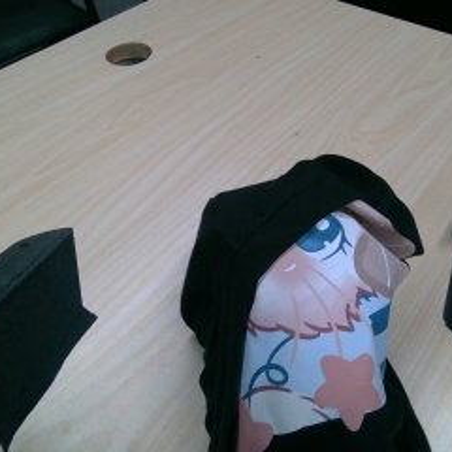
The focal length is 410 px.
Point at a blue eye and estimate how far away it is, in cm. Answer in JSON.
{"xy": [322, 240], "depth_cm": 16.5}
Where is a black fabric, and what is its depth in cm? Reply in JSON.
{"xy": [257, 219], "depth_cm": 17.6}
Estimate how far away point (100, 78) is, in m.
0.410
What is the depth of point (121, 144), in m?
0.345
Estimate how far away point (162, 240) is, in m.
0.280
